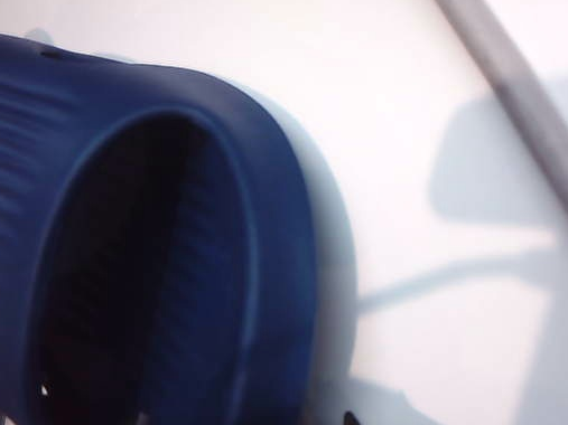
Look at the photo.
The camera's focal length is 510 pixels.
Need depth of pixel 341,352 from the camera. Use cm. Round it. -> Approximately 12 cm.
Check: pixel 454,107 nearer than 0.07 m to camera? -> no
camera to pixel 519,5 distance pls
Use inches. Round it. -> The camera is 4 in from pixel 519,5.
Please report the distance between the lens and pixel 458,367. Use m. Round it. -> 0.10 m or so.
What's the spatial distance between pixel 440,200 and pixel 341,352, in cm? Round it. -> Best guess: 4 cm.
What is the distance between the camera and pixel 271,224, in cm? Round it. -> About 10 cm from the camera.
